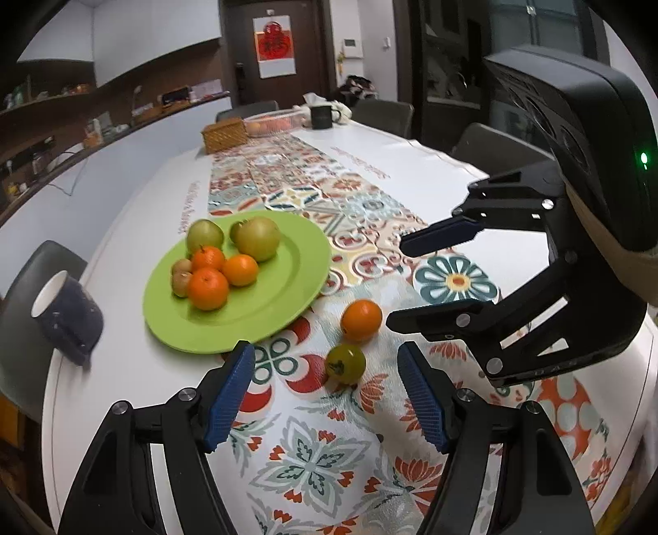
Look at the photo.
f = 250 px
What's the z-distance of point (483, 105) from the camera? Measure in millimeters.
About 999 mm.

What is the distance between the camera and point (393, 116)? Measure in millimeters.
About 752 mm.

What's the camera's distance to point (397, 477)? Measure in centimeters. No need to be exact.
About 12 cm.

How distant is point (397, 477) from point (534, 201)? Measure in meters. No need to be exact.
About 0.19 m.

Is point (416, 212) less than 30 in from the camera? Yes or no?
Yes.

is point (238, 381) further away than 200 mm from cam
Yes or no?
No.

